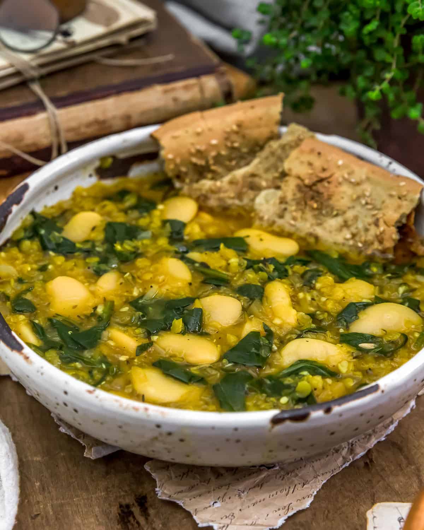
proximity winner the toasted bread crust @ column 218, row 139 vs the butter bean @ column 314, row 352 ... The butter bean
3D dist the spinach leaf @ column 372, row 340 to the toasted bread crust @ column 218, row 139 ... 15 centimetres
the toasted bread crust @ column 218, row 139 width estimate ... 3 centimetres
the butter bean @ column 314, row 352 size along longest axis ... 3 centimetres
